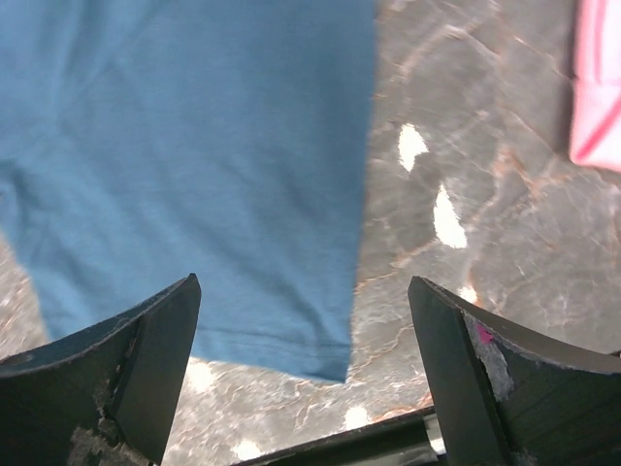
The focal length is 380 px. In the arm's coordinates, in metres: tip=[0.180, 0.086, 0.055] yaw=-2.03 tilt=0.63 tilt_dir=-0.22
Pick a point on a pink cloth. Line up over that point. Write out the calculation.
Pink cloth: at (596, 125)
Spot straight below the gripper: (320, 252)
Offset right in the image ≈ 0.113 m
Offset up in the image ≈ 0.061 m
Image right, in the arm's axes = (cos(yaw), sin(yaw)) = (cos(-2.03), sin(-2.03)) = (-0.443, -0.896)
Image up, in the arm's axes = (-sin(yaw), cos(yaw)) = (0.896, -0.443)
Move = offset right · image right + offset up · image up = 0.113 · (-0.443, -0.896) + 0.061 · (0.896, -0.443) = (0.005, -0.128) m
Target = tip + move = (0.180, 0.086) + (0.005, -0.128) = (0.185, -0.042) m
Length of the move = √(0.005² + (-0.128)²) = 0.128 m
Lined up before moving (within 0.02 m)? 0.128 ≥ 0.02, so no
